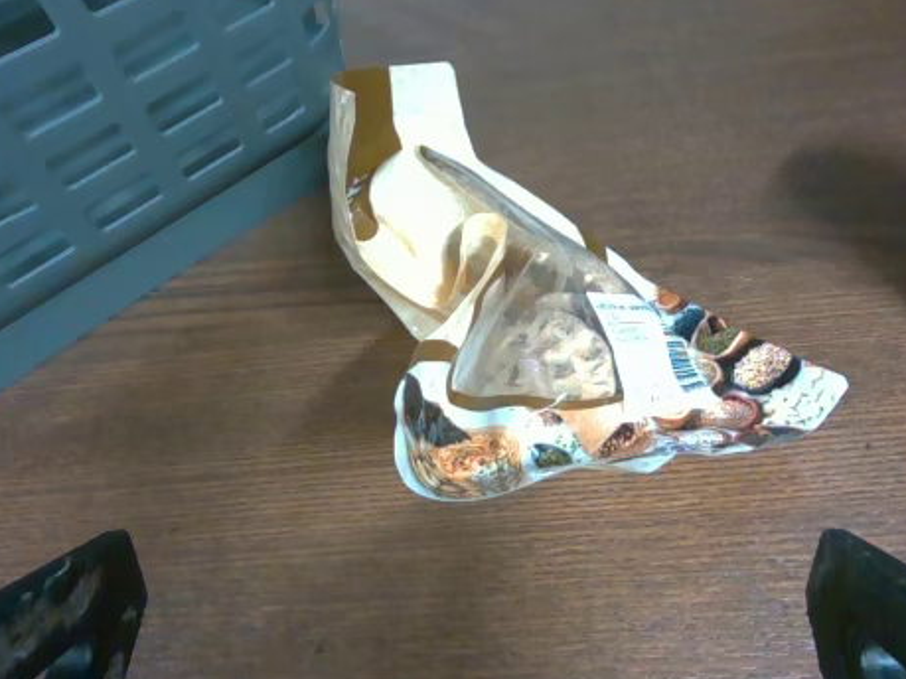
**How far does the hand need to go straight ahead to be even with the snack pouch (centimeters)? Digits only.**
8.2

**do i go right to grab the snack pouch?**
Yes

